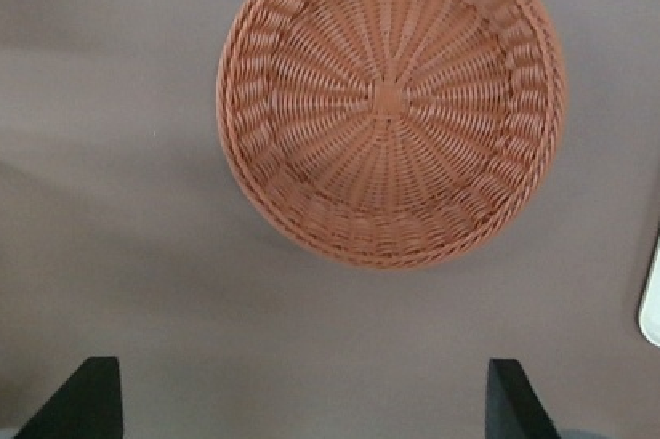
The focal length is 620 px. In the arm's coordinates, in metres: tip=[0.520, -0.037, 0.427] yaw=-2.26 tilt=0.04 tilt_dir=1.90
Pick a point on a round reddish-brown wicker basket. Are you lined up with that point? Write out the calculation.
Round reddish-brown wicker basket: at (391, 95)
Going straight down, the gripper lands at: (348, 136)
Offset right in the picture ≈ 0.040 m
Offset up in the picture ≈ 0.038 m
Picture right, in the arm's axes = (cos(yaw), sin(yaw)) = (cos(-2.26), sin(-2.26)) = (-0.636, -0.772)
Picture up, in the arm's axes = (-sin(yaw), cos(yaw)) = (0.772, -0.636)
Move = offset right · picture right + offset up · picture up = 0.040 · (-0.636, -0.772) + 0.038 · (0.772, -0.636) = (0.004, -0.055) m
Target = tip + move = (0.520, -0.037) + (0.004, -0.055) = (0.524, -0.092) m
Length of the move = √(0.004² + (-0.055)²) = 0.055 m
Lined up (within 0.02 m)? 0.055 ≥ 0.02, so no
